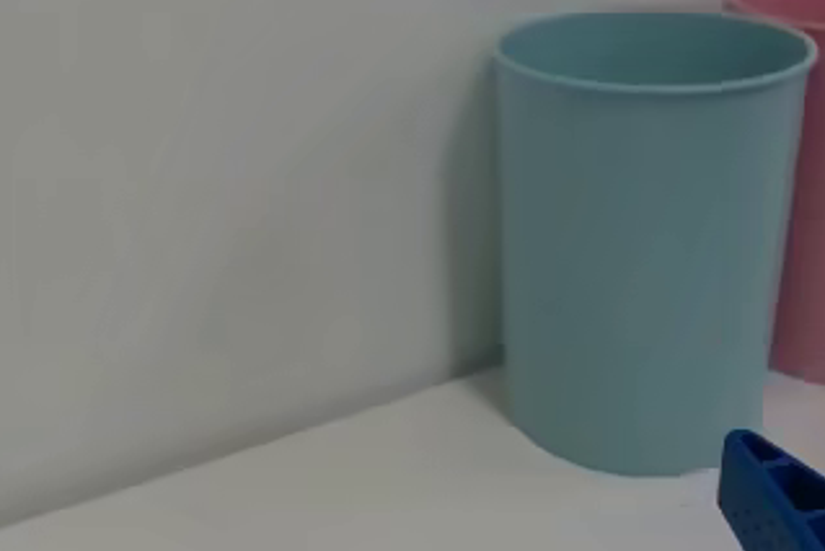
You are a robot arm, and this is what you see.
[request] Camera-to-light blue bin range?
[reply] 48.9 cm.
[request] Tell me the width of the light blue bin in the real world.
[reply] 14.2 cm.
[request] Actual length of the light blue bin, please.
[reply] 26.3 cm.
